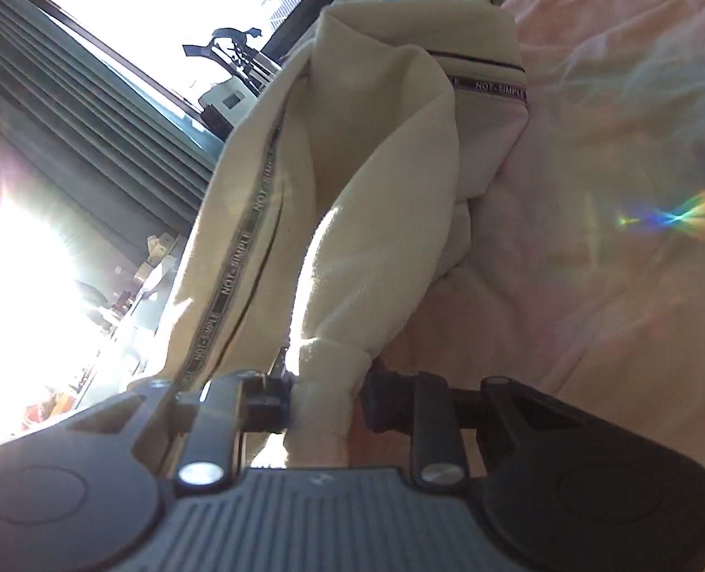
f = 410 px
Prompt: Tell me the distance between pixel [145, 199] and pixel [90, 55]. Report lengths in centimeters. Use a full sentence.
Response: Measured point to point, pixel [145, 199] and pixel [90, 55] are 76.3 cm apart.

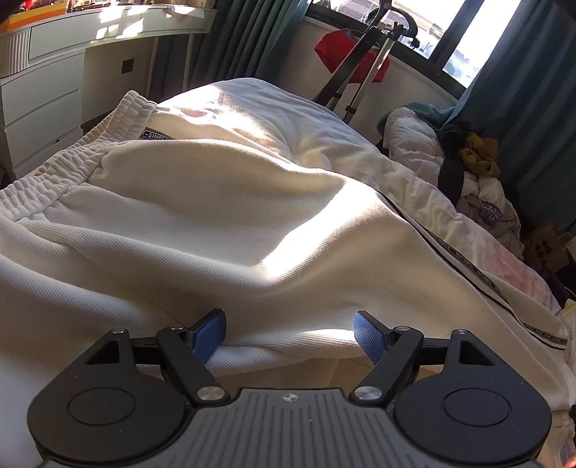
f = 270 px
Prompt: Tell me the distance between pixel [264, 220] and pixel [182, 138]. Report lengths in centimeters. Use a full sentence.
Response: Measured point to point, pixel [264, 220] and pixel [182, 138] are 13.8 cm apart.

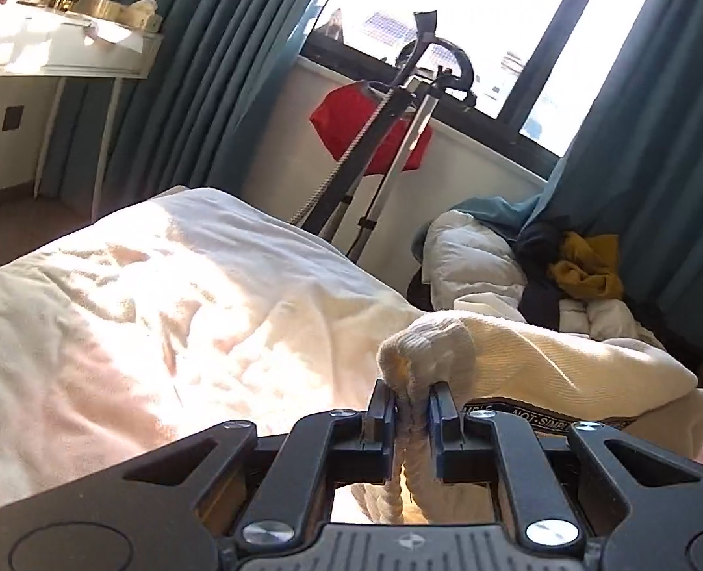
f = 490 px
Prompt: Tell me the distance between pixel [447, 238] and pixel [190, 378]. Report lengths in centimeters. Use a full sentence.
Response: Measured point to point, pixel [447, 238] and pixel [190, 378] are 101.5 cm apart.

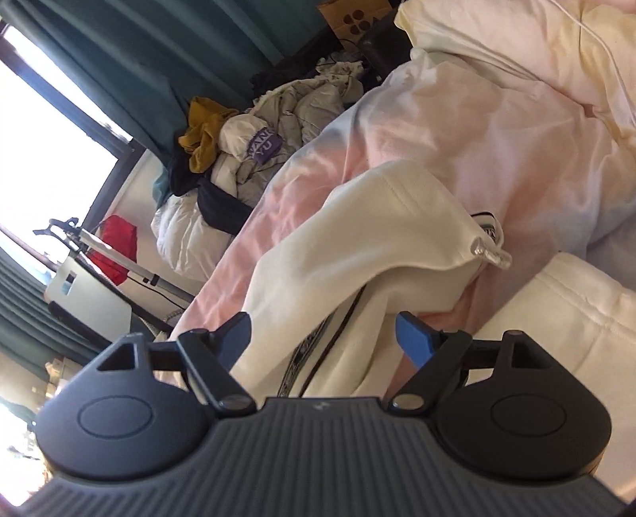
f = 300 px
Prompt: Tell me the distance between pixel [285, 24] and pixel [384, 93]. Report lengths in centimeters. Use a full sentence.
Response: Measured point to point, pixel [285, 24] and pixel [384, 93] are 119.3 cm apart.

